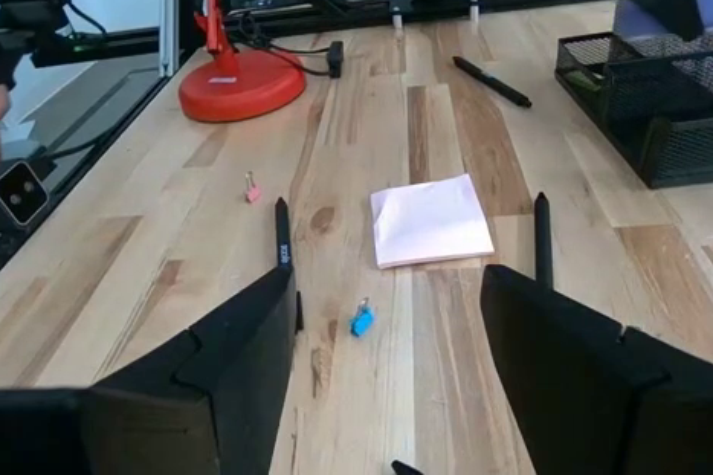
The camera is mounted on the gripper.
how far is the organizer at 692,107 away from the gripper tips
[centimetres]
43.7
